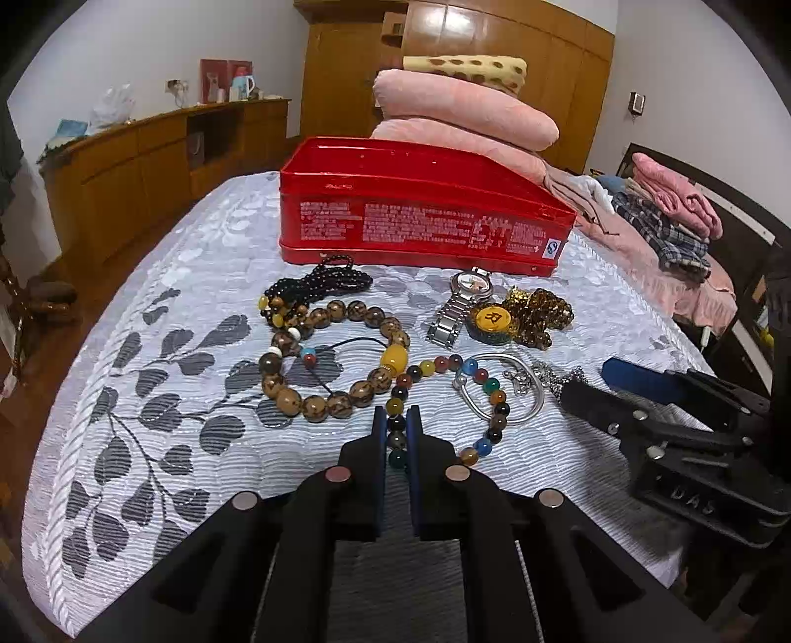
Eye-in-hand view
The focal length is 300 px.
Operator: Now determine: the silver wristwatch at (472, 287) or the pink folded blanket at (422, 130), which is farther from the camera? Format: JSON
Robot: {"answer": "pink folded blanket"}
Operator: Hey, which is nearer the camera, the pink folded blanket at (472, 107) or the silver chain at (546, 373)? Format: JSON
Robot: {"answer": "silver chain"}
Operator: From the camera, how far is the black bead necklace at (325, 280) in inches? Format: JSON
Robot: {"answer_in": 7.1}
